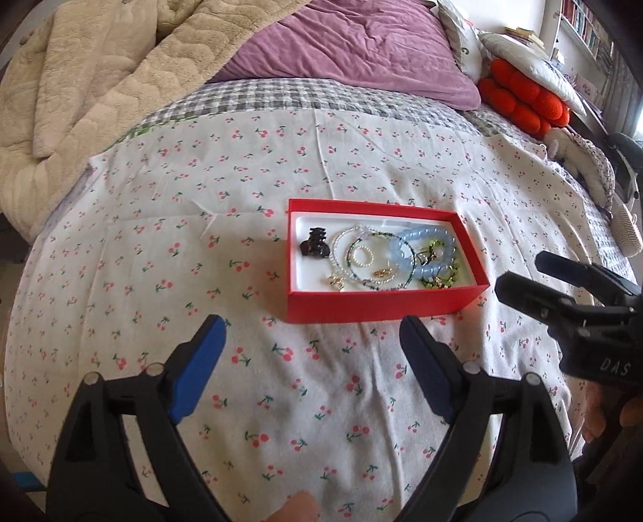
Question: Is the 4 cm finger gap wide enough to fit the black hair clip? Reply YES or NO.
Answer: YES

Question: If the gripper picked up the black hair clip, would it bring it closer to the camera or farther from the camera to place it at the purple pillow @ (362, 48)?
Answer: farther

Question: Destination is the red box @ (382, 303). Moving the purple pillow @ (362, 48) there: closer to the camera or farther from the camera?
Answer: closer

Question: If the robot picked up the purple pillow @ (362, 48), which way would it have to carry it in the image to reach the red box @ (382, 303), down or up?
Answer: down

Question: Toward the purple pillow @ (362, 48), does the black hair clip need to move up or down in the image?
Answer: up

